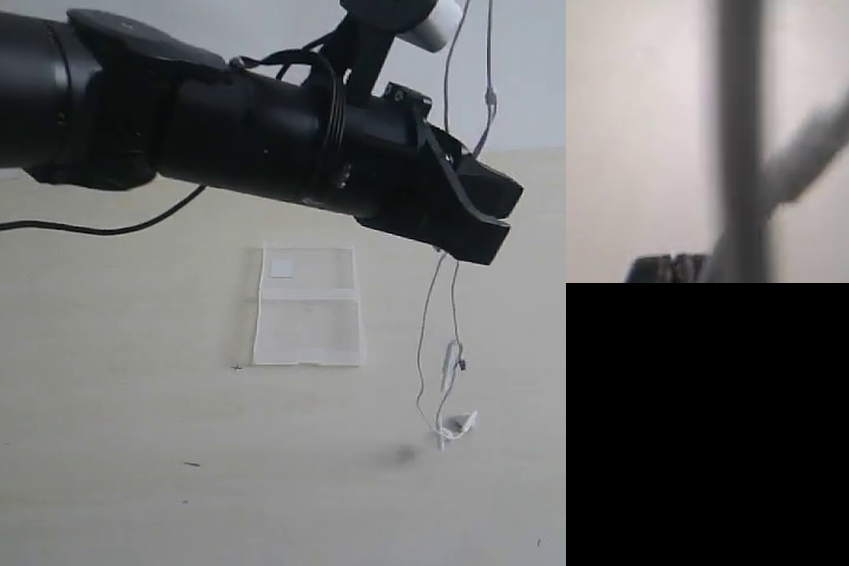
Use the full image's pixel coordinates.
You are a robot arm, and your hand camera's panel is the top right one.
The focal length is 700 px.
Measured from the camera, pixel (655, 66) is 56cm away.
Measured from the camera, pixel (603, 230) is 44cm away.
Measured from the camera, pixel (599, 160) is 48cm away.
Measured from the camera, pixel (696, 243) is 45cm away.
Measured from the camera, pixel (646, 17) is 61cm away.
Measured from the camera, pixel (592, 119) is 51cm away.
